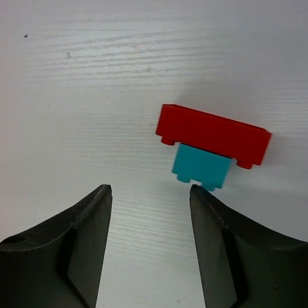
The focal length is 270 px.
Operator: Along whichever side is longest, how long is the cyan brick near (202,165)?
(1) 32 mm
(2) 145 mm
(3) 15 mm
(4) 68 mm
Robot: 1
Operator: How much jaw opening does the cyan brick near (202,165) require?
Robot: 19 mm.
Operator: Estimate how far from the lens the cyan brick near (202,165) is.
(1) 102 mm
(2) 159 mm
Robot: 2
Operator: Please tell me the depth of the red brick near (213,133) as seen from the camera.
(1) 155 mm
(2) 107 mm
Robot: 1
